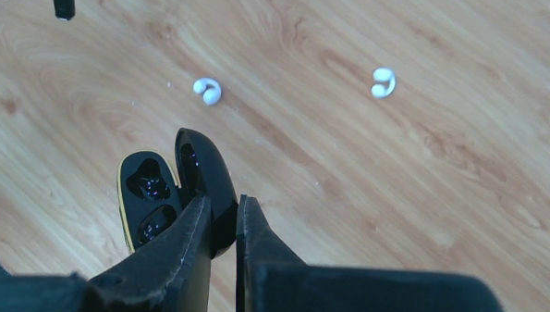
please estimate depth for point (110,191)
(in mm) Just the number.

368

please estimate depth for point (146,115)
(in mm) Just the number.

380

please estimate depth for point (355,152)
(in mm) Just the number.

388

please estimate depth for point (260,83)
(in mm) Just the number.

391

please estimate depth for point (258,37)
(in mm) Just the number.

398

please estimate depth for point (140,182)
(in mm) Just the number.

149

